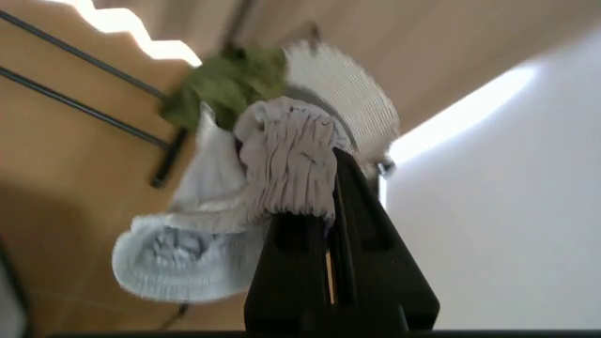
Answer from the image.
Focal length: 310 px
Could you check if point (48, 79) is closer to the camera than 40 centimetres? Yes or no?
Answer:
no
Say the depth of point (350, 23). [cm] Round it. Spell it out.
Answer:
seventy-six centimetres
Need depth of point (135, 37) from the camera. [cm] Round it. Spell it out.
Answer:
eighty-nine centimetres
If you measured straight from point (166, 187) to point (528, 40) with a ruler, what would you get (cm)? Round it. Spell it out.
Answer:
one hundred seven centimetres
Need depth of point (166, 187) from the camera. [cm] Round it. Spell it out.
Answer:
eighty-four centimetres
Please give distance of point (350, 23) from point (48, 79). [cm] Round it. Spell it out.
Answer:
seventy-six centimetres
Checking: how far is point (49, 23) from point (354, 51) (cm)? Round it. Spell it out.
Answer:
eighty centimetres
